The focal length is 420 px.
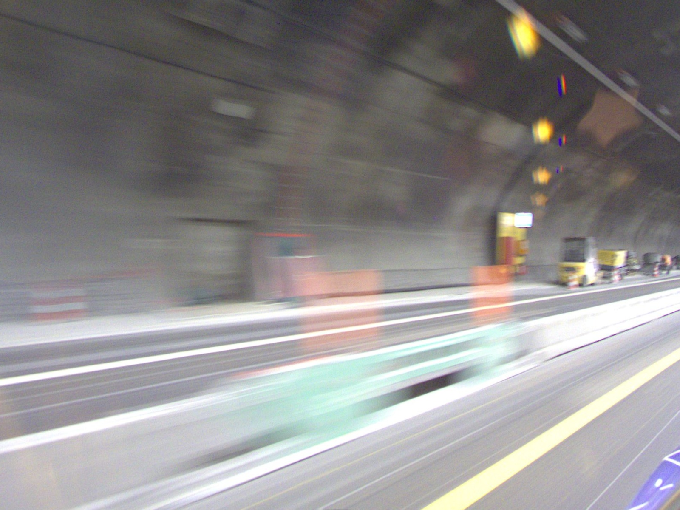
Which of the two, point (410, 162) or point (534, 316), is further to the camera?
point (410, 162)

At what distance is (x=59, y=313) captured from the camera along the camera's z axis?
7.80m

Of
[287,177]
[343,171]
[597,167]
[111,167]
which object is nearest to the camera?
[111,167]

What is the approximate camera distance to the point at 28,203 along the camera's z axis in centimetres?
798

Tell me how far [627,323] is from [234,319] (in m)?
7.77

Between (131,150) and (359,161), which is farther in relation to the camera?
(359,161)

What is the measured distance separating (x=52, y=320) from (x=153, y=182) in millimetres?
3341

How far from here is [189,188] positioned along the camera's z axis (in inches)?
389

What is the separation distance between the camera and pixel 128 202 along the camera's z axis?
9112 millimetres

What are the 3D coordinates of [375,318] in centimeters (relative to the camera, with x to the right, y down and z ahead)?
(78, 133, 921)

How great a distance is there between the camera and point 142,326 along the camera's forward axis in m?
7.89

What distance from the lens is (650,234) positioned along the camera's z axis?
3508 centimetres

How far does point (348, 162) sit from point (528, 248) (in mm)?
12910

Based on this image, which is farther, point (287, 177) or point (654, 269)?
point (654, 269)

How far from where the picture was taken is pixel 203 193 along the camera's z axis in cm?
1010

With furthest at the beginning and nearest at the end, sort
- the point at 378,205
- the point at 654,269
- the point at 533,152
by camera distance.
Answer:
the point at 654,269 > the point at 533,152 > the point at 378,205

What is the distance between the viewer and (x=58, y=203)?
8.30 meters

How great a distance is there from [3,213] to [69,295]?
1.83m

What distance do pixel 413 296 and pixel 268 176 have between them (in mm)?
5619

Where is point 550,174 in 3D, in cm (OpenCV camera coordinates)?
(989, -363, 1984)

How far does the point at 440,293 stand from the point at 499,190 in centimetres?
678

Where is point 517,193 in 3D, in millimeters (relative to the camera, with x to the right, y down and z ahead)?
(8104, -2724, 19229)

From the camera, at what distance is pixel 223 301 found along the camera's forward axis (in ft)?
35.3
